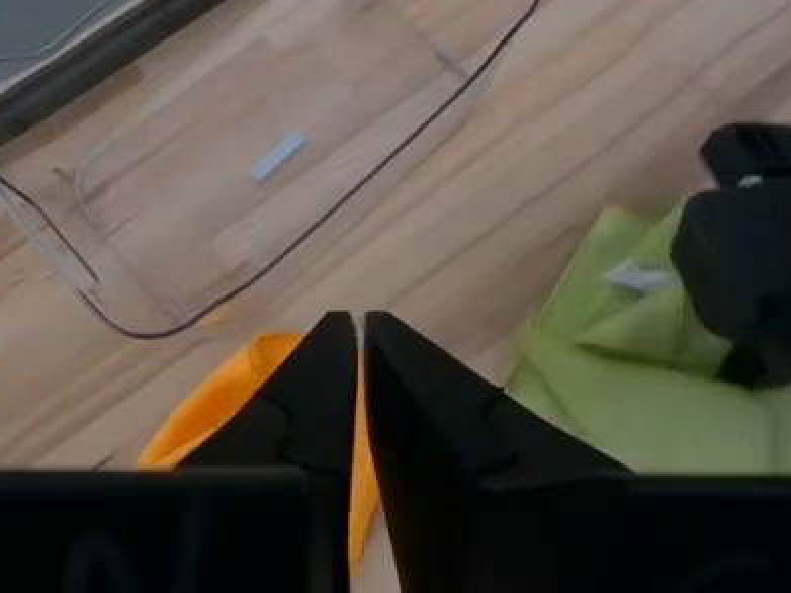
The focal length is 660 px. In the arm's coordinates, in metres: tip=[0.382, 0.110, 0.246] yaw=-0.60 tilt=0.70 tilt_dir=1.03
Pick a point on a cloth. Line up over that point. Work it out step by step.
Cloth: pixel (233, 381)
Going straight down, the gripper lands at: (349, 437)
Error right in the image: about -0.059 m
Error up in the image: about 0.026 m
Image right, in the arm's axes = (cos(yaw), sin(yaw)) = (cos(-0.60), sin(-0.60)) = (0.825, -0.565)
Image up, in the arm's axes = (-sin(yaw), cos(yaw)) = (0.565, 0.825)
Move = error right * image right + error up * image up = -0.059 * (0.825, -0.565) + 0.026 * (0.565, 0.825) = (-0.034, 0.055) m
Goal = tip + move = (0.382, 0.110) + (-0.034, 0.055) = (0.348, 0.165) m
Length of the move = sqrt((-0.034)^2 + 0.055^2) = 0.065 m
Lined up to begin with (within 0.02 m)? 0.065 >= 0.02, so no
